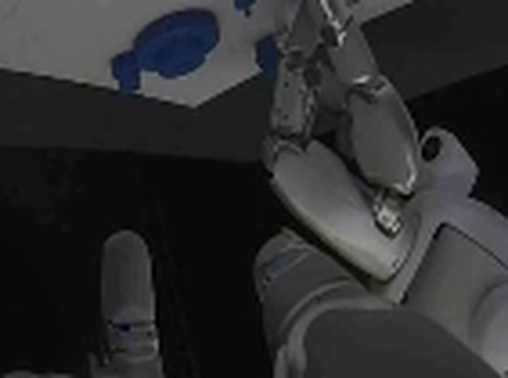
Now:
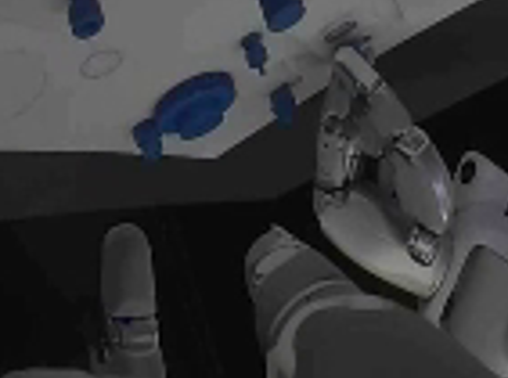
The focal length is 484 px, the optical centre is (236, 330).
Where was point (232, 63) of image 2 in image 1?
[218, 1]
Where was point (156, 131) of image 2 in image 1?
[135, 66]
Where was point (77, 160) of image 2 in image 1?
[51, 87]
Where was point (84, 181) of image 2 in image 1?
[58, 112]
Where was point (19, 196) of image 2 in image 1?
out of view
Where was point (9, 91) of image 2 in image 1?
out of view
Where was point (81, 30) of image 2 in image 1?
out of view
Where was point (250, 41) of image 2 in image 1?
out of view
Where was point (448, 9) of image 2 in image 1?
out of view
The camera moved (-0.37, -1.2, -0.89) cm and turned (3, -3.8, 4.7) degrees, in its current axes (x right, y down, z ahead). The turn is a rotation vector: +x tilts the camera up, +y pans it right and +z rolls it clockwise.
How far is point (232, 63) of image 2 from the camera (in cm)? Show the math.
Match in image 1: (218, 1)
Lens distortion: too large to triangulate
Estimated depth ≈ 31.3 cm
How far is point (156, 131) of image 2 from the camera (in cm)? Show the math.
Match in image 1: (135, 66)
Lens distortion: too large to triangulate
Estimated depth ≈ 34.0 cm
